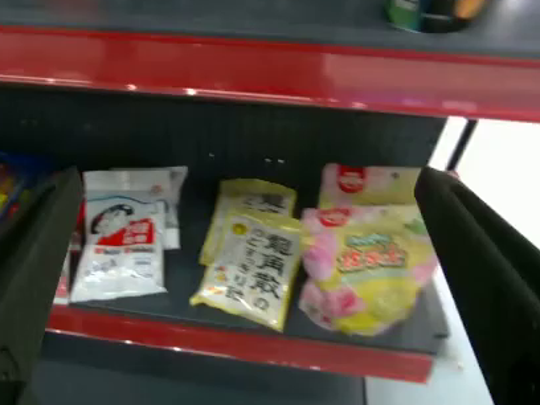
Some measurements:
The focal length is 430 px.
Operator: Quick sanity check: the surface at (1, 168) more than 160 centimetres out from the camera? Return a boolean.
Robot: false
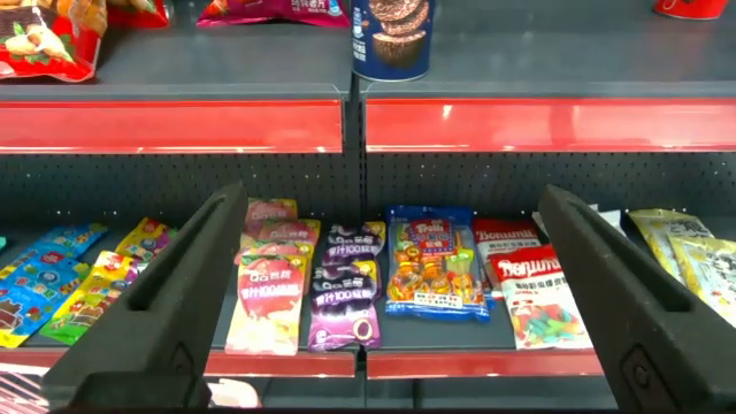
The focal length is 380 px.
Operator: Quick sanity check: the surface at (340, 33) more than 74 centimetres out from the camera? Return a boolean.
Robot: false
